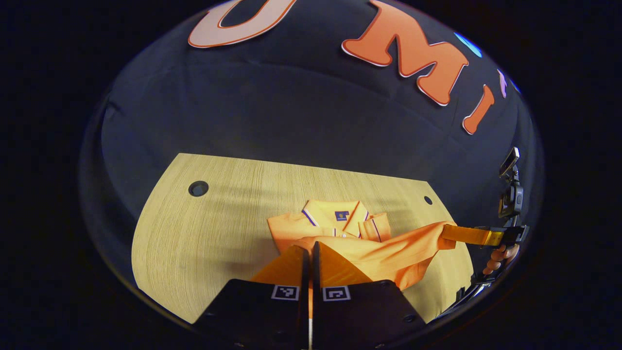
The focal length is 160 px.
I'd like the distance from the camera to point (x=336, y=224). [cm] 35.0cm
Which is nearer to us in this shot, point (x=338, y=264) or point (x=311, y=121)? Point (x=338, y=264)
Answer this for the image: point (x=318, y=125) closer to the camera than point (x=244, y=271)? No
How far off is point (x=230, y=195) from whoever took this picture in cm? 34.4cm
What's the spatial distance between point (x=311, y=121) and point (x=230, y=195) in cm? 29.2cm
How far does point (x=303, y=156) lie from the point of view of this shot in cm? 47.5cm
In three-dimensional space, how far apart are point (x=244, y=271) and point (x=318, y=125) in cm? 41.0cm
